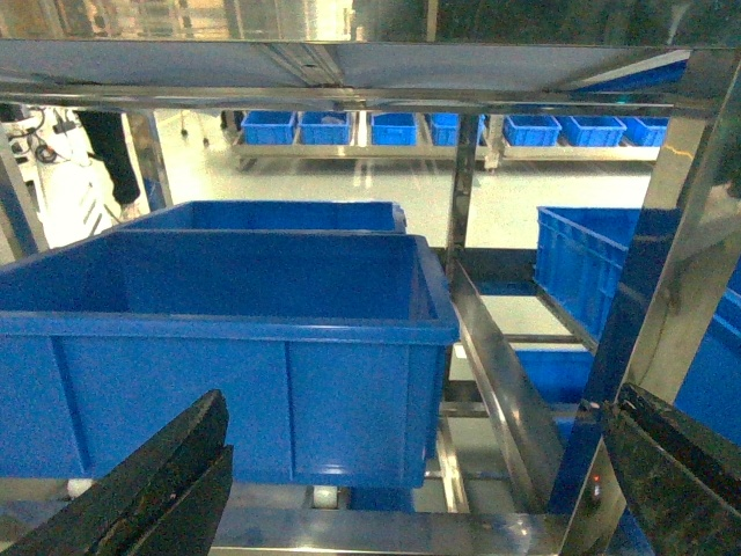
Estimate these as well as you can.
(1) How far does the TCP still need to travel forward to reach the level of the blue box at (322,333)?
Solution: About 20.8 centimeters.
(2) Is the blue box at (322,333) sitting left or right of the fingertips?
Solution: Left.
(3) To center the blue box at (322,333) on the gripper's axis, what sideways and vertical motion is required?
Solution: 5.1 centimeters left, then 13.4 centimeters down.
